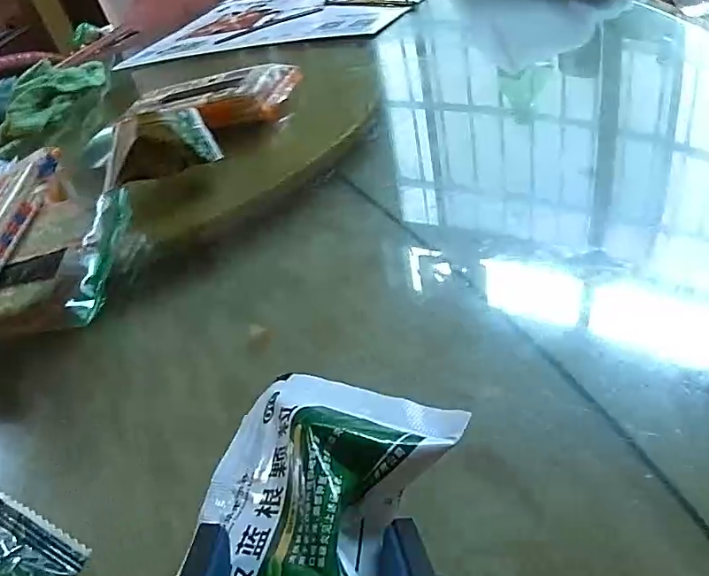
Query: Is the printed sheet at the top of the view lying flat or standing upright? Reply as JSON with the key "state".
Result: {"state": "flat"}
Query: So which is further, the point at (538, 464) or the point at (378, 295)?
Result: The point at (378, 295)
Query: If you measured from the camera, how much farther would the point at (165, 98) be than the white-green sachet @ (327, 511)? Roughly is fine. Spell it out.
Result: Nine inches
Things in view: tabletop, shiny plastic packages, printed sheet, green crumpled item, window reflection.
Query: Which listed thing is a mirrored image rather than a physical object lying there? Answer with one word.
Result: Reflection
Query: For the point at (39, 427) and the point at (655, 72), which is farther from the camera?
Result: The point at (655, 72)
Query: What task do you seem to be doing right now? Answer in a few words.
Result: Holding a white and green sachet over the table
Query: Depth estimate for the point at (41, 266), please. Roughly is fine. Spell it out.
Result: Nine inches
